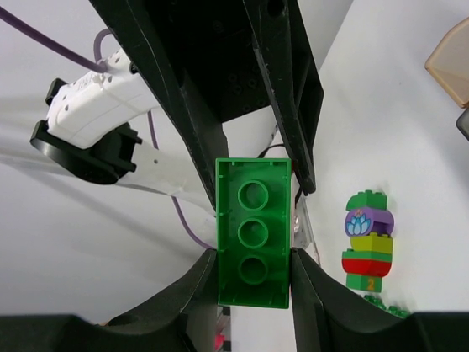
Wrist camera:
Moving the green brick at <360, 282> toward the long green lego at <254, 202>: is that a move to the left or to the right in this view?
left

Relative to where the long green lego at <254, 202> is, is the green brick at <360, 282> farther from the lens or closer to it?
farther

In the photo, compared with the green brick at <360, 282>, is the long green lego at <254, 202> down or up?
up

